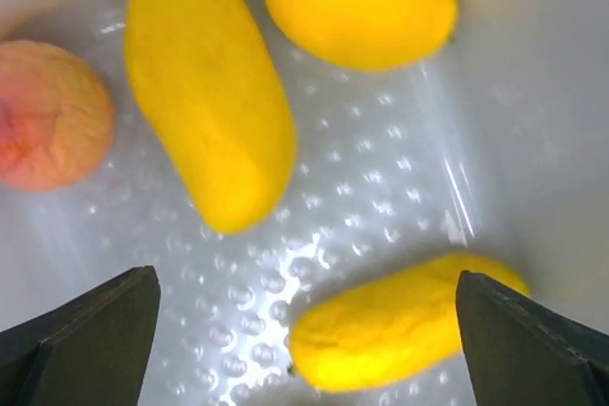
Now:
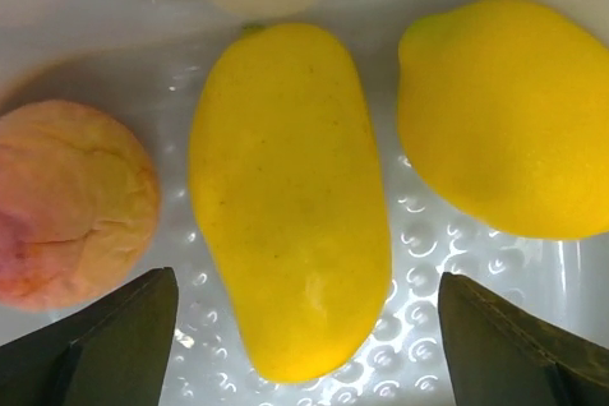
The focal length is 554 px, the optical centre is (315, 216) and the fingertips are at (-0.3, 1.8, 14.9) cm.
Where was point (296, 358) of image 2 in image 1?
[237, 209]
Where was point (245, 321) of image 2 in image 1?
[189, 179]
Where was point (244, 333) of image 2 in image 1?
[190, 192]
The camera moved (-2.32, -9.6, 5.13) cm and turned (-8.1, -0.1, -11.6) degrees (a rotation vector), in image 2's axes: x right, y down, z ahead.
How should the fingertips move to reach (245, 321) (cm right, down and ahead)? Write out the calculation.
Same point in image 1: (189, 179)
Lens distortion: small
Corrected for the turn = (189, 179) rotated by (8.1, 0.1, 11.6) degrees = (205, 74)
Shift in y = 74 − 321 = -247 px
Pixels from centre = 74 − 216 = -142 px
Depth = (focal length × move down − pixels from centre × move ahead) / shift = (554 × (-9.6) − (-142) × 5.13) / (-247) = (-5318.4 − (-728.46)) / (-247) = -4589.94 / (-247) = 18.6 cm
Right of the camera = (x − centre x) × depth / focal length = (245 − 315) × 18.6 / 554 = -2.4 cm
Down from the camera = (y − centre y) × depth / focal length = (321 − 216) × 18.6 / 554 = 3.5 cm
Offset = (right, down, depth) − fingertips = (-2.4, 3.5, 18.6) − (-0.3, 1.8, 14.9) = (-2.1, 1.7, 3.7) cm
Between the fingers? no
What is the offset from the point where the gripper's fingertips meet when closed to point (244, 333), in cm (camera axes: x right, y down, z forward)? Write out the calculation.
Same point in image 1: (190, 192)
Lens distortion: small
Corrected for the turn = (190, 192) rotated by (8.1, 0.1, 11.6) degrees = (204, 88)
Shift in y = 88 − 333 = -245 px
Pixels from centre = 88 − 216 = -128 px
Depth = (focal length × move down − pixels from centre × move ahead) / shift = (554 × (-9.6) − (-128) × 5.13) / (-245) = (-5318.4 − (-656.64)) / (-245) = -4661.76 / (-245) = 19.0 cm
Right of the camera = (x − centre x) × depth / focal length = (244 − 315) × 19.0 / 554 = -2.4 cm
Down from the camera = (y − centre y) × depth / focal length = (333 − 216) × 19.0 / 554 = 4.0 cm
Offset = (right, down, depth) − fingertips = (-2.4, 4.0, 19.0) − (-0.3, 1.8, 14.9) = (-2.1, 2.2, 4.1) cm
Between the fingers? no
